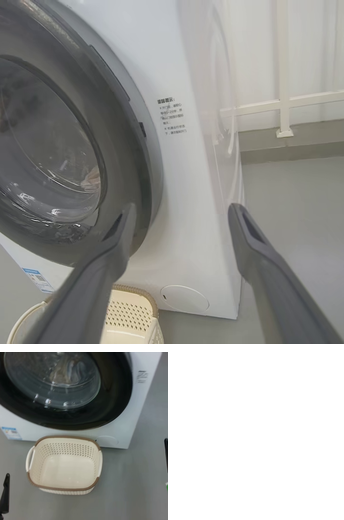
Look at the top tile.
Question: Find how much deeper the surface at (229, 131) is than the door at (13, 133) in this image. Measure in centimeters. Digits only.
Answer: 12

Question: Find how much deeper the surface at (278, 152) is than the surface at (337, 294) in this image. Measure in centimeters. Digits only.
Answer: 59

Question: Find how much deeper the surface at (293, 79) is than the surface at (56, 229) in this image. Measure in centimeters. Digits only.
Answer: 67

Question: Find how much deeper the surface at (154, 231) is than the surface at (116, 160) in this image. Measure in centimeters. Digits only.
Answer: 11

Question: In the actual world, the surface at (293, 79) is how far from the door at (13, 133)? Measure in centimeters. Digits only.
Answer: 116

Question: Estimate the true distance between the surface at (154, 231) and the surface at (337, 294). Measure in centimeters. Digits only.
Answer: 46

